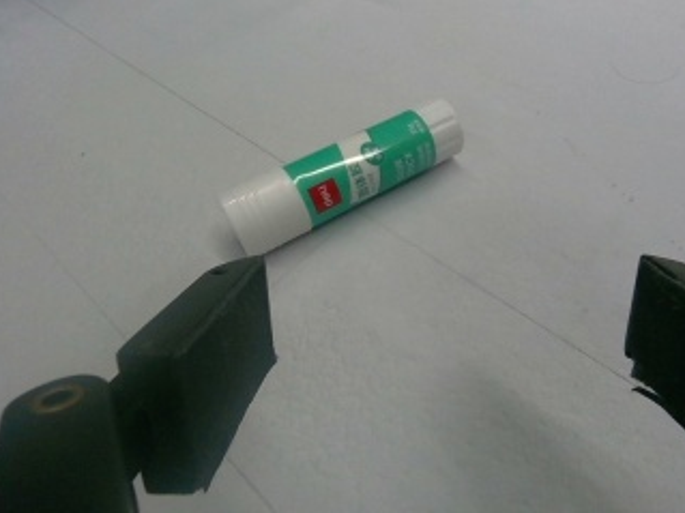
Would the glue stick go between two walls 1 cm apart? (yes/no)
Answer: no
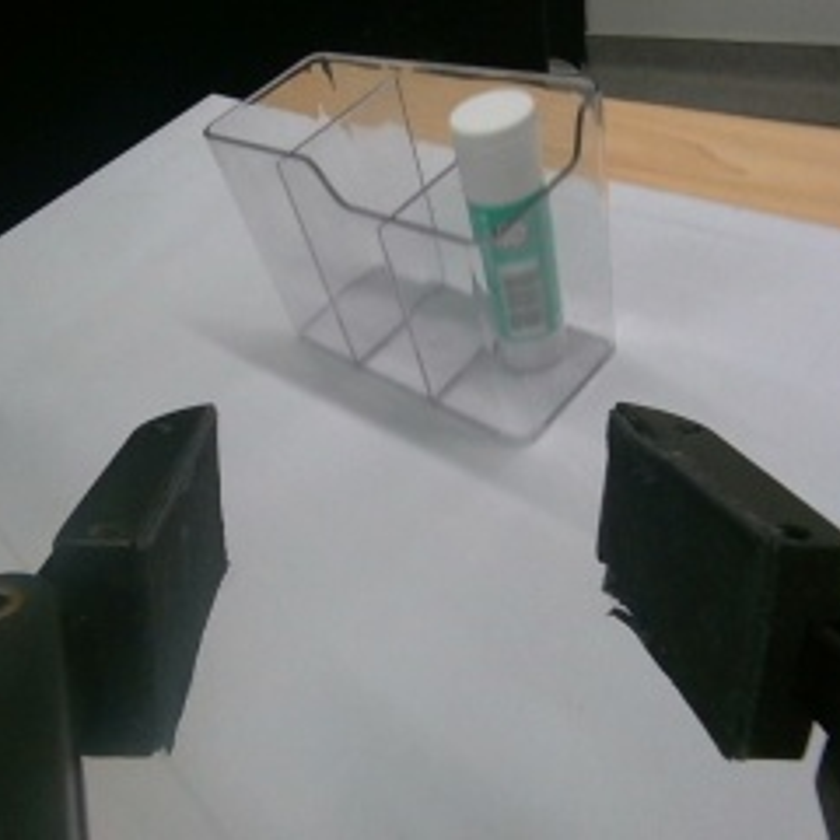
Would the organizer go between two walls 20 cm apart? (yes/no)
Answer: yes
